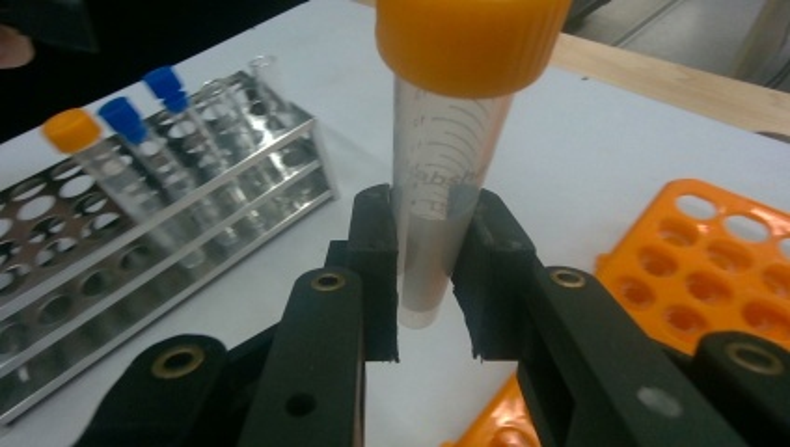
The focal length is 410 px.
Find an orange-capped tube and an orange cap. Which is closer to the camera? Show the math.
Orange-capped tube: pixel (464, 47), depth ≈ 4.5 cm
Orange cap: pixel (73, 131), depth ≈ 17.9 cm
Depths: 4.5 < 17.9
Closer to the camera: orange-capped tube
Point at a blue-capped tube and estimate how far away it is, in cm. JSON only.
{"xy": [176, 179], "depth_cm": 23.3}
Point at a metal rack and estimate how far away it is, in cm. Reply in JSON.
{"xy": [92, 280], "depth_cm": 23.3}
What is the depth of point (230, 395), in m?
0.061
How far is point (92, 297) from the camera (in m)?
0.225
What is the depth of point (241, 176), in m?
0.267
